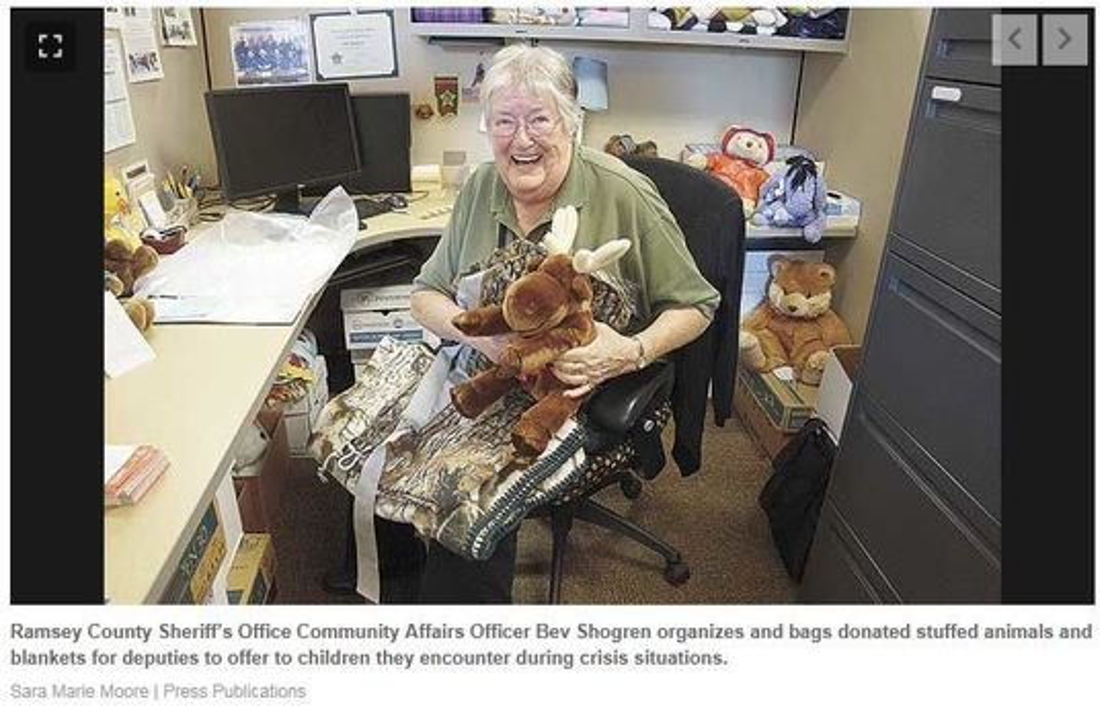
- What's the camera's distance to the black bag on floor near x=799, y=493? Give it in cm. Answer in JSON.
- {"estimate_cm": 205.7}
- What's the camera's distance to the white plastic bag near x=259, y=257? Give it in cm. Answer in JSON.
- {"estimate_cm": 205.2}
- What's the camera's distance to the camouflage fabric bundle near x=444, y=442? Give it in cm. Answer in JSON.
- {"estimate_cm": 165.3}
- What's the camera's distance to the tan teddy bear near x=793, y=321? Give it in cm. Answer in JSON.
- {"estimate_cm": 263.9}
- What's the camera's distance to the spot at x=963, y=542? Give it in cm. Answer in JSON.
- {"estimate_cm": 142.8}
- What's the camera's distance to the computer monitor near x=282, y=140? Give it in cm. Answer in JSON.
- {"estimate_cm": 242.1}
